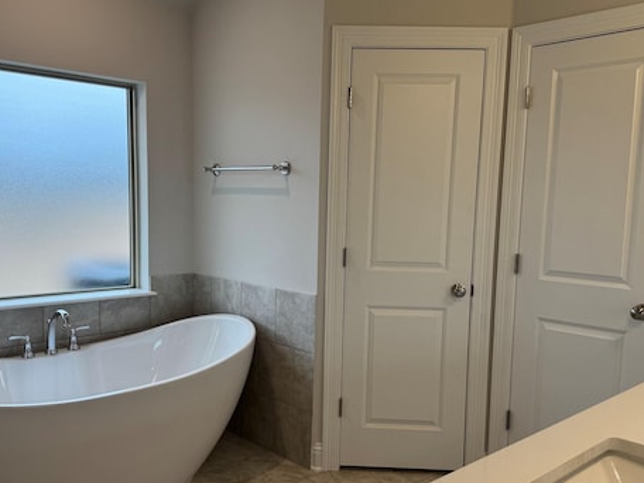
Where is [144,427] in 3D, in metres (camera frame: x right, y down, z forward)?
(-0.69, 0.72, 2.40)

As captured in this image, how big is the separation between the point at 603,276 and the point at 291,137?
153 centimetres

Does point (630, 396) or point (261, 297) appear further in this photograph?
point (261, 297)

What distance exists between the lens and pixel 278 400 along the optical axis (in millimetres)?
3201

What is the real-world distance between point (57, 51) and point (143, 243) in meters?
1.08

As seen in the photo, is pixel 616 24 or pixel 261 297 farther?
pixel 261 297

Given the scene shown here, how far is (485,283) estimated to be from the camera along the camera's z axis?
2.90 metres

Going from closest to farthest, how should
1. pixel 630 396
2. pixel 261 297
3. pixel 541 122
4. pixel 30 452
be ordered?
pixel 630 396 → pixel 30 452 → pixel 541 122 → pixel 261 297

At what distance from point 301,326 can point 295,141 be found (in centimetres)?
90

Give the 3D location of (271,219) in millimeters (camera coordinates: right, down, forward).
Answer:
(-256, -110, 3192)

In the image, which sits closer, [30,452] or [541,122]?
[30,452]

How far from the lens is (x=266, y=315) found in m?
3.23

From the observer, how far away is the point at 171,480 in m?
2.68

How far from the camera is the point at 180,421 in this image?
253cm

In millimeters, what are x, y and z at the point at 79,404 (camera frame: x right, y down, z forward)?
(-871, 586, 2213)

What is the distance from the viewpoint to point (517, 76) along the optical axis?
280 cm

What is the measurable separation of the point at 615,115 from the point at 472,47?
2.20 feet

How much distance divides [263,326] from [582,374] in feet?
5.02

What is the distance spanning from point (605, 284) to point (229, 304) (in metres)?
1.91

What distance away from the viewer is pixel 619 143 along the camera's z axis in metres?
2.54

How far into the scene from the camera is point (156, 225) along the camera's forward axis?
3.54m

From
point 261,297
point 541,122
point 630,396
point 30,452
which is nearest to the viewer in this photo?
point 630,396

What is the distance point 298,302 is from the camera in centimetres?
305
